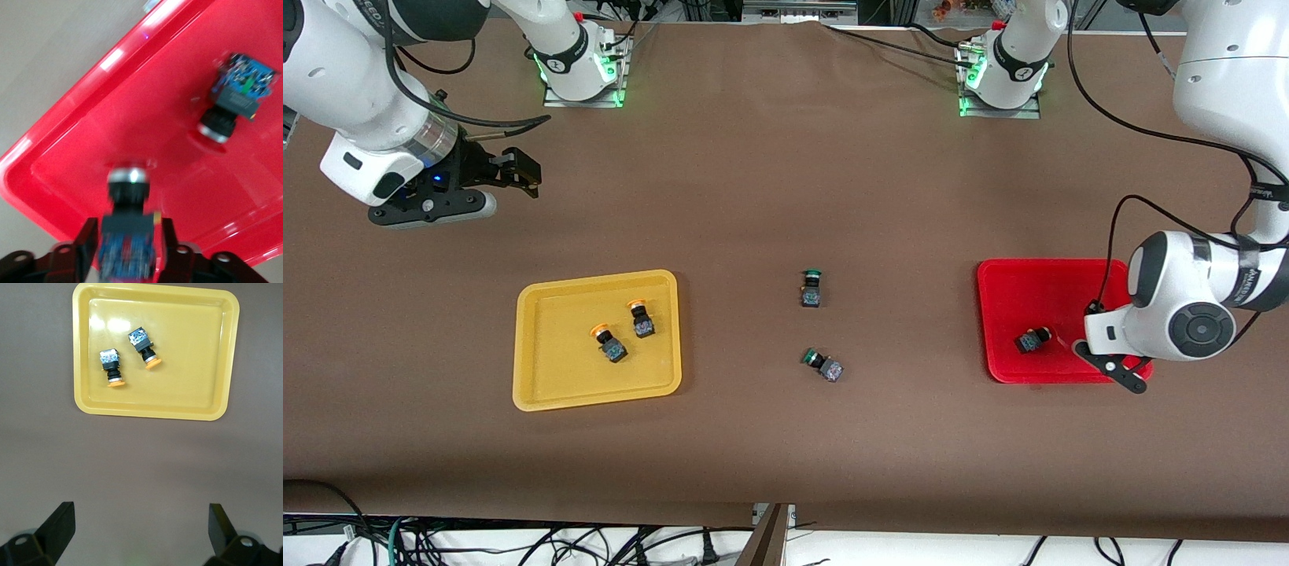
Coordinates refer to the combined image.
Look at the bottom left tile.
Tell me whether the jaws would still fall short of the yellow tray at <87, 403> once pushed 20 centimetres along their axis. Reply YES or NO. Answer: YES
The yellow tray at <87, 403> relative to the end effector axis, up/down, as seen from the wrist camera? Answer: up 6.8 centimetres
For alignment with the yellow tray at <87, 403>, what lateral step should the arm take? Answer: left 14.4 centimetres
